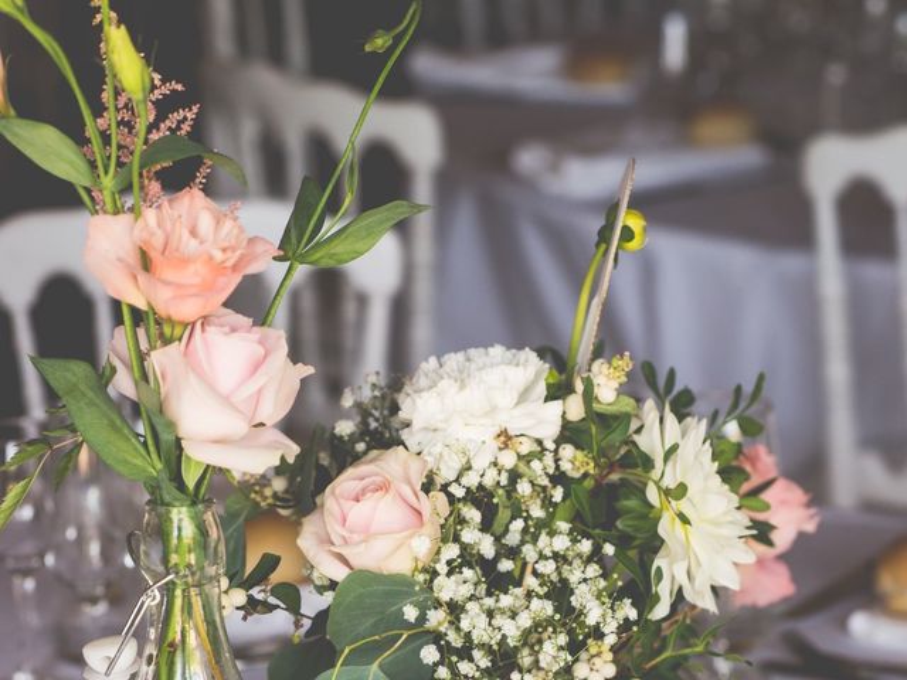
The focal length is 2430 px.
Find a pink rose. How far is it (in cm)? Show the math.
Location: (224, 390)
Edges: (121, 327), (298, 446)
Apparent size = √((298 - 121)² + (446 - 327)²) = 213 px
Physical size ≈ 8.5 cm
Distance from the camera = focal length · physical size / apparent size = 2430 · 8.5 / 213 = 97.0 cm
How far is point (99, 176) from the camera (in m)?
0.981
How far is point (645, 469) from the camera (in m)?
1.055
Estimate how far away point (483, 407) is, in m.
1.033
